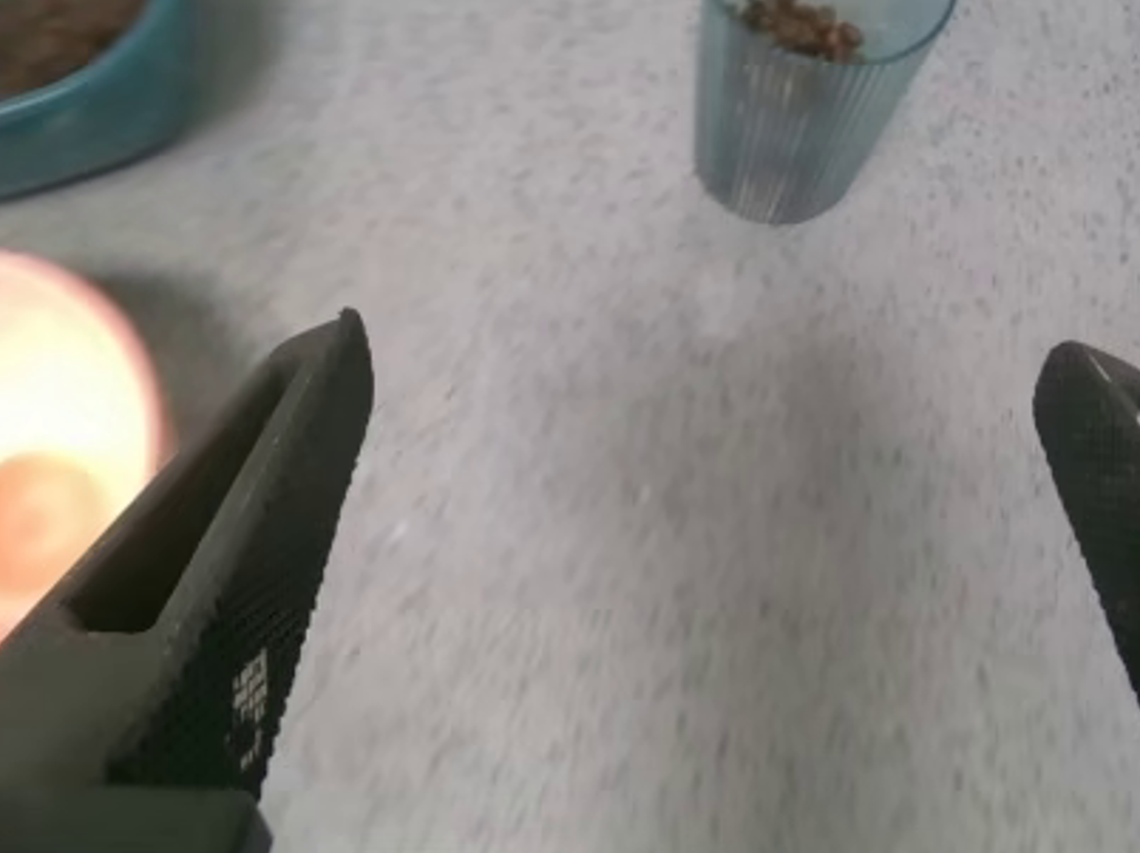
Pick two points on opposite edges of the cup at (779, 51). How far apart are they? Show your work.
Physical span ≈ 7.6 cm
Edges: (699, 46), (923, 60)
Apparent span = sqrt((923 - 699)^2 + (60 - 46)^2) = 224 px
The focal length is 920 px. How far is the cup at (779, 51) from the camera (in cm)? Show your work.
Depth = focal length * physical span / apparent span = 920 * 7.6 / 224 = 31.2 cm
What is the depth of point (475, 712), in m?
0.319
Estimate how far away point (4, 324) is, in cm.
31.5
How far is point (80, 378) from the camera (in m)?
0.322
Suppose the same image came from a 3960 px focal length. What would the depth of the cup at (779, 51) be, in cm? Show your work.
Depth = focal length * physical span / apparent span = 3960 * 7.6 / 224 = 134.4 cm
